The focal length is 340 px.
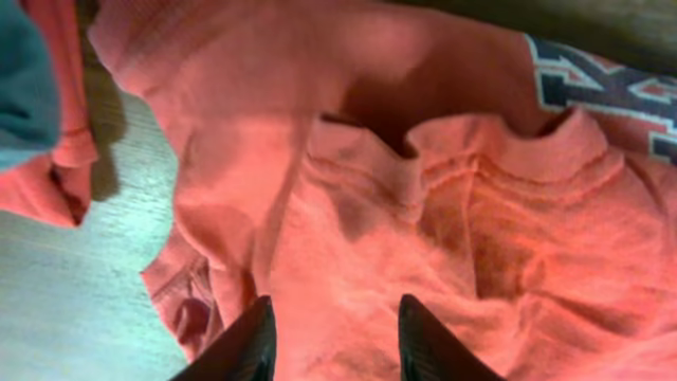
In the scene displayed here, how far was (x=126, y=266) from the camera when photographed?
0.19 meters

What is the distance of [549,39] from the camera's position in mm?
113

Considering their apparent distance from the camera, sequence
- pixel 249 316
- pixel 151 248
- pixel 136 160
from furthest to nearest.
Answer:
pixel 151 248, pixel 136 160, pixel 249 316

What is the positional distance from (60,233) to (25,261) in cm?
4.1

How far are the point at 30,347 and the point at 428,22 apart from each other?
1.087 feet

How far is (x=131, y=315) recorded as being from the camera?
0.21 meters

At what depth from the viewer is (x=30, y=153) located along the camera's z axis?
76mm

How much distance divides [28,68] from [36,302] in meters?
0.21

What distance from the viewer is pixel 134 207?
0.17 m

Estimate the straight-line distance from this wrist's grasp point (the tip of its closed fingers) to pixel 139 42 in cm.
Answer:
10.6

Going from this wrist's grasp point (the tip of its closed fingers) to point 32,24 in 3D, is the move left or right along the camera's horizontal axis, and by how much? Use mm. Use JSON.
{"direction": "left", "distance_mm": 71}

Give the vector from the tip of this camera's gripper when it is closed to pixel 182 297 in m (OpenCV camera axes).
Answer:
(-0.082, 0.023, 0.086)

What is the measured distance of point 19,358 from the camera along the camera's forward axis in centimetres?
25.5

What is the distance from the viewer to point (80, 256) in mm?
192

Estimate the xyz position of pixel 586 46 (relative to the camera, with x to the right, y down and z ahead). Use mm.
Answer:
(82, -48, 113)

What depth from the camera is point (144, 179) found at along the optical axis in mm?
161

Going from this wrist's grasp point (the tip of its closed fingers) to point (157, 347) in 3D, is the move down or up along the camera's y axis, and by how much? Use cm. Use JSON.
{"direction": "down", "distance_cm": 7.1}

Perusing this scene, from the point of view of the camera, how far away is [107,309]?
8.41 inches

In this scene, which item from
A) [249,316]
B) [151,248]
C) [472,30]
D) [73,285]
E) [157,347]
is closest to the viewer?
[249,316]

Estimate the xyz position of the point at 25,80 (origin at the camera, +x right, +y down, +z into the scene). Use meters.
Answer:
(-0.071, -0.025, 0.077)

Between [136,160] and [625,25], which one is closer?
[625,25]

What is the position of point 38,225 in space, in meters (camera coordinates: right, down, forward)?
(-0.163, 0.019, 0.184)

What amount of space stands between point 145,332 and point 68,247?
73 mm

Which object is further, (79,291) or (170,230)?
(79,291)

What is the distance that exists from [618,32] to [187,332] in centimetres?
22.9

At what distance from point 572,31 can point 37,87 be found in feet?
0.50
